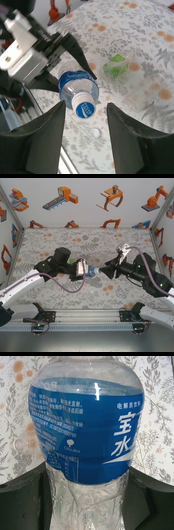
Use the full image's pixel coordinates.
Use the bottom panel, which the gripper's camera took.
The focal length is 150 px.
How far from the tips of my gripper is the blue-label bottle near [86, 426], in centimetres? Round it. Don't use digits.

Nine centimetres.

